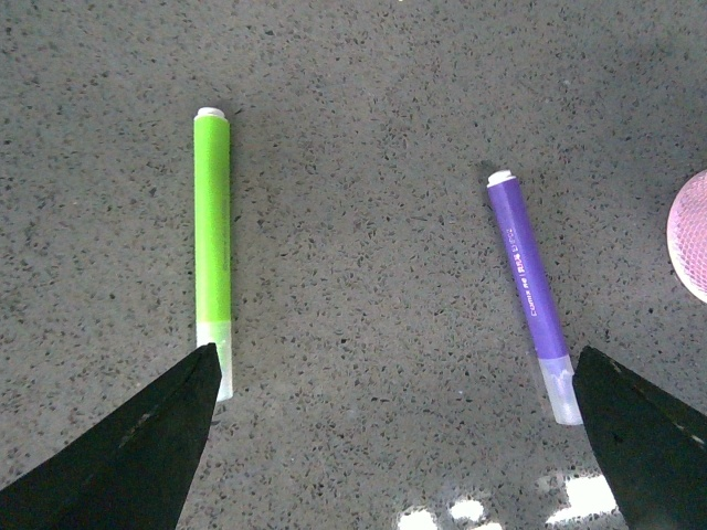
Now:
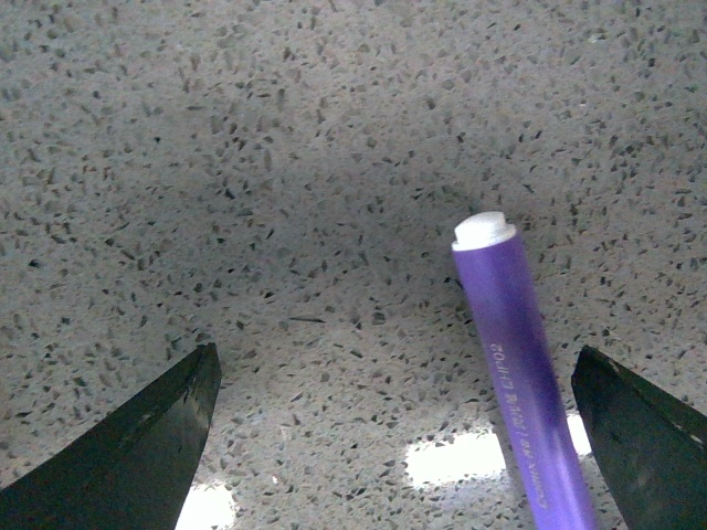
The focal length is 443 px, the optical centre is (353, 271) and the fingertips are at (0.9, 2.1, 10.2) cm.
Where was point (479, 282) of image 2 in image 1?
[502, 205]
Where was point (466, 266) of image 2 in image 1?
[495, 197]
